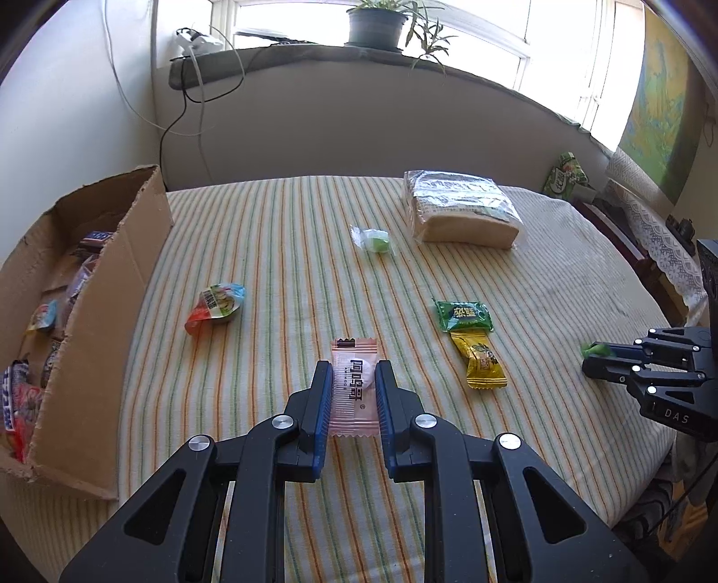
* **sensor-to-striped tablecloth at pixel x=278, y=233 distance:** 22.3 centimeters
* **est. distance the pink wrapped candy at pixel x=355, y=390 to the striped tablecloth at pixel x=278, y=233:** 15.8 centimeters
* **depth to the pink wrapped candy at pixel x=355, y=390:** 11.3 centimeters
